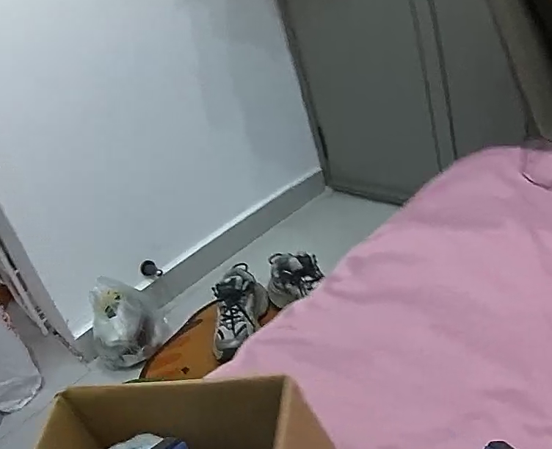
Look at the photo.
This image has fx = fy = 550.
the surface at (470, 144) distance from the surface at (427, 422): 1.07m.
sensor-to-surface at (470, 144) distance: 1.27m.
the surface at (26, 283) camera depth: 1.35m.
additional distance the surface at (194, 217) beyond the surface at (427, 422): 1.15m.
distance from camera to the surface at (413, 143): 1.41m.
